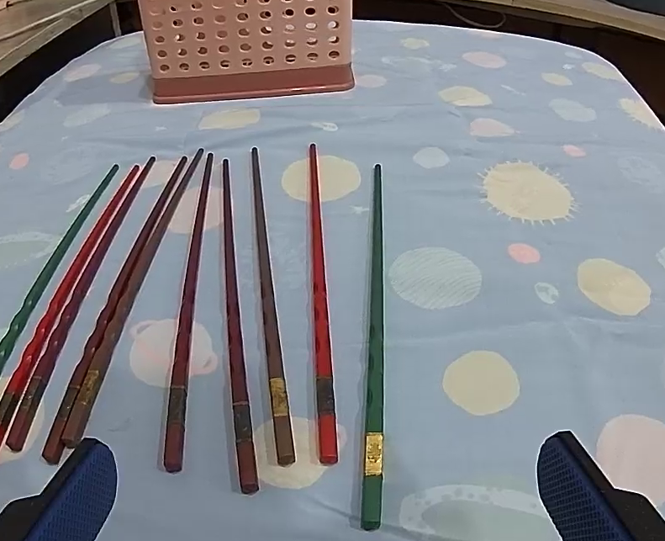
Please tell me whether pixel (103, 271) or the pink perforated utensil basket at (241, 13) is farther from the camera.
The pink perforated utensil basket at (241, 13).
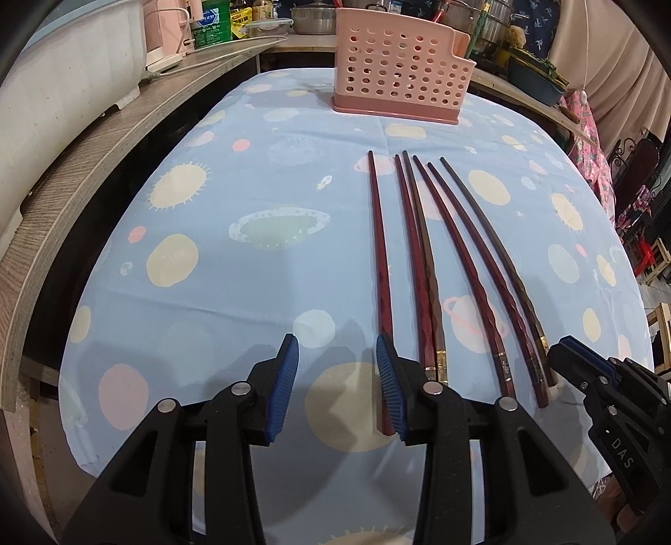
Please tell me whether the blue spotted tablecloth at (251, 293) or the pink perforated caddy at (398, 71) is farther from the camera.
The pink perforated caddy.
